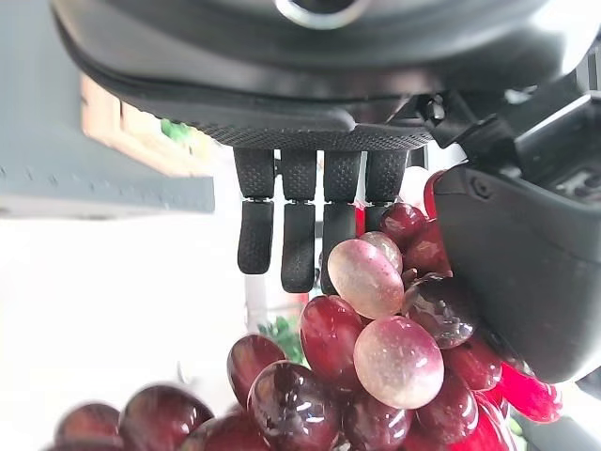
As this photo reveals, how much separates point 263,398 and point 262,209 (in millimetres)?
92

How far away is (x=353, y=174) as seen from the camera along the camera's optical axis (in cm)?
13.1

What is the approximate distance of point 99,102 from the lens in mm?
511

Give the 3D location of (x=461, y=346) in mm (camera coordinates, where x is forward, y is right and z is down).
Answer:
(83, 42, 32)

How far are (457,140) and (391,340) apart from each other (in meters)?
0.048

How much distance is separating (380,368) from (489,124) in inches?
2.27

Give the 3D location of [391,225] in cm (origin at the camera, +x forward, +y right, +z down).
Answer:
(11.9, 3.2, -0.4)

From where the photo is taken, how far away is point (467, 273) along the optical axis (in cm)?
7.8

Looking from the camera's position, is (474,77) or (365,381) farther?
(365,381)

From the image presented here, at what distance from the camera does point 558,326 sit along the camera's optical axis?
62 millimetres

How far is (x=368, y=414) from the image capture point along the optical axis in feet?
0.235

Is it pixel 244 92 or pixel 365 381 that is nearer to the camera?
pixel 244 92

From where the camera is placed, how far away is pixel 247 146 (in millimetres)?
101

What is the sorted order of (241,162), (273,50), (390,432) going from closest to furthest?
(273,50) → (390,432) → (241,162)

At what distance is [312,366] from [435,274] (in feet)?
0.157

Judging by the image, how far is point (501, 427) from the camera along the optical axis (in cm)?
8.8

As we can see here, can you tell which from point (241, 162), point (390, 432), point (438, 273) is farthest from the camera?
point (241, 162)

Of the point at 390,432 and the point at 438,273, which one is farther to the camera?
the point at 438,273

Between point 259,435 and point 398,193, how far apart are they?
0.354 feet

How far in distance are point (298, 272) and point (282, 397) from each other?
0.077 metres

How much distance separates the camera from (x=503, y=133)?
0.053 m

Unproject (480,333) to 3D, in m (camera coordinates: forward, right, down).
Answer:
(0.083, 0.047, 0.028)

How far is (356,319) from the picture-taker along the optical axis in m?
0.084
